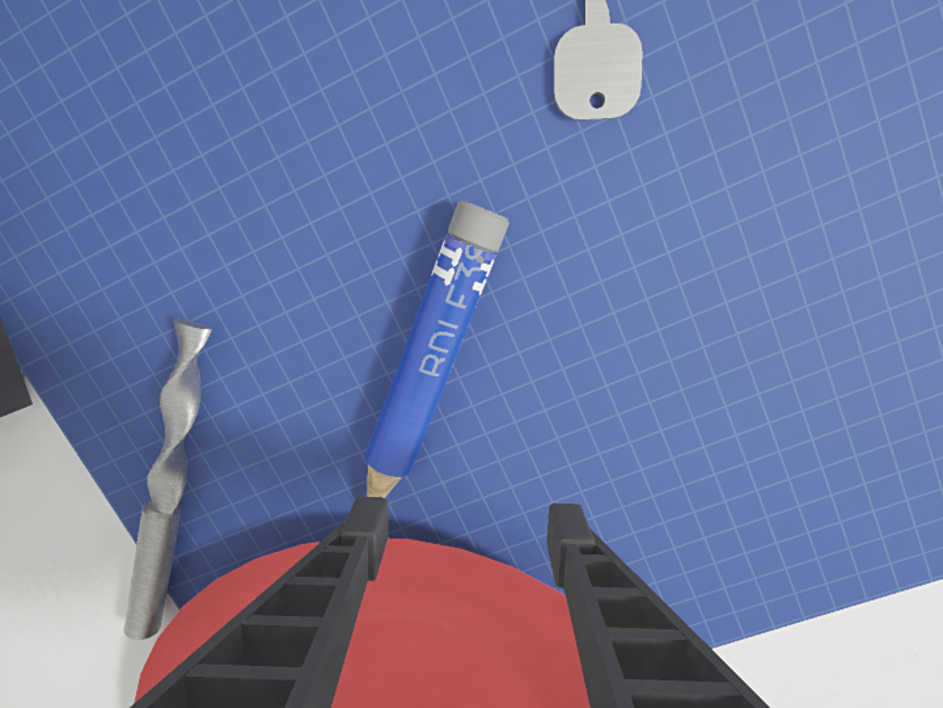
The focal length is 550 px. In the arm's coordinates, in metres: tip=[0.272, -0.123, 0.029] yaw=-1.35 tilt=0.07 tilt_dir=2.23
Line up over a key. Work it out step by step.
Key: pixel (597, 67)
Where the gripper would land: (481, 431)
Gap right in the picture ≈ 0.025 m
Gap up in the picture ≈ 0.101 m
Picture right, in the arm's axes = (cos(yaw), sin(yaw)) = (cos(-1.35), sin(-1.35)) = (0.219, -0.976)
Picture up, in the arm's axes = (-sin(yaw), cos(yaw)) = (0.976, 0.219)
Move = gap right × picture right + gap up × picture up = 0.025 × (0.219, -0.976) + 0.101 × (0.976, 0.219) = (0.104, -0.002) m
Target = tip + move = (0.272, -0.123) + (0.104, -0.002) = (0.376, -0.125) m
Distance to move = √(0.104² + (-0.002)²) = 0.104 m
Lined up to begin with (within 0.02 m)? 0.104 ≥ 0.02, so no
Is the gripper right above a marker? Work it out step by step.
Marker: pixel (434, 344)
Where the gripper would land: (481, 431)
Gap right in the picture ≈ -0.014 m
Gap up in the picture ≈ 0.030 m
Picture right, in the arm's axes = (cos(yaw), sin(yaw)) = (cos(-1.35), sin(-1.35)) = (0.219, -0.976)
Picture up, in the arm's axes = (-sin(yaw), cos(yaw)) = (0.976, 0.219)
Move = gap right × picture right + gap up × picture up = -0.014 × (0.219, -0.976) + 0.030 × (0.976, 0.219) = (0.026, 0.020) m
Target = tip + move = (0.272, -0.123) + (0.026, 0.020) = (0.298, -0.103) m
Distance to move = √(0.026² + 0.020²) = 0.033 m
Lined up (within 0.02 m)? 0.033 ≥ 0.02, so no
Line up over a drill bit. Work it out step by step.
Drill bit: pixel (165, 488)
Where the gripper would land: (481, 431)
Gap right in the picture ≈ -0.099 m
Gap up in the picture ≈ -0.023 m
Picture right, in the arm's axes = (cos(yaw), sin(yaw)) = (cos(-1.35), sin(-1.35)) = (0.219, -0.976)
Picture up, in the arm's axes = (-sin(yaw), cos(yaw)) = (0.976, 0.219)
Move = gap right × picture right + gap up × picture up = -0.099 × (0.219, -0.976) + (-0.023) × (0.976, 0.219) = (-0.044, 0.092) m
Target = tip + move = (0.272, -0.123) + (-0.044, 0.092) = (0.228, -0.031) m
Distance to move = √((-0.044)² + 0.092²) = 0.102 m
Lined up to begin with (within 0.02 m)? 0.102 ≥ 0.02, so no
